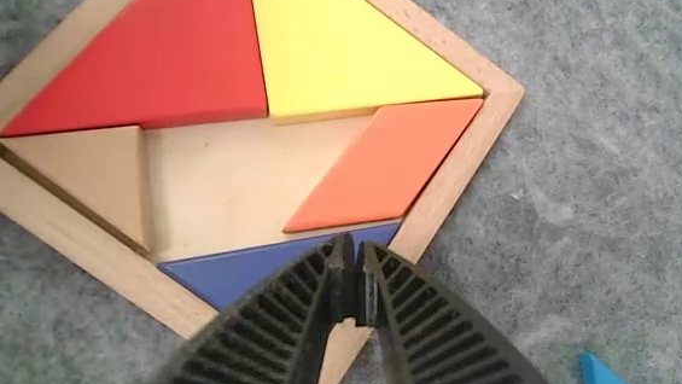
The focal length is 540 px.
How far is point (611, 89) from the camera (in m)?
0.202
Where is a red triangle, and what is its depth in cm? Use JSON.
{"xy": [170, 35], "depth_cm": 15.8}
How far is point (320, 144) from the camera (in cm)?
16.9
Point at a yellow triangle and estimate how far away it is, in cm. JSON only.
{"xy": [332, 35], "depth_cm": 17.0}
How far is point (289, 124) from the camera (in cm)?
16.8
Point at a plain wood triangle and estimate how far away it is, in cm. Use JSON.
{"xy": [91, 173], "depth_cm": 14.6}
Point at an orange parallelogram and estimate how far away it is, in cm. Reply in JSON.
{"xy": [386, 161], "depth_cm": 16.6}
